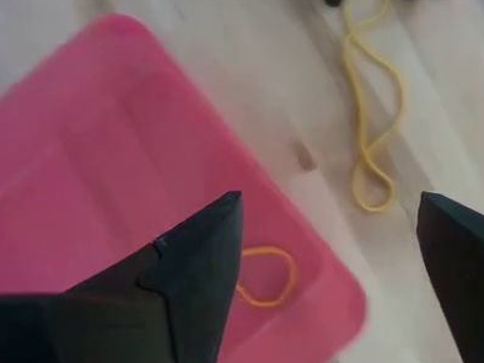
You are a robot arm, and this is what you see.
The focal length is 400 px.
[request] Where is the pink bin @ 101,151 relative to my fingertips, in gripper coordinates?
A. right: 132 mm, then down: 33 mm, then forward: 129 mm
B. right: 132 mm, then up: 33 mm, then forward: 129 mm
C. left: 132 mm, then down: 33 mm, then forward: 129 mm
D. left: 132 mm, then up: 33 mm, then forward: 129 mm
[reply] C. left: 132 mm, then down: 33 mm, then forward: 129 mm
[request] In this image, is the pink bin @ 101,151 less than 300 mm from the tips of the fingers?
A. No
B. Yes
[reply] B. Yes
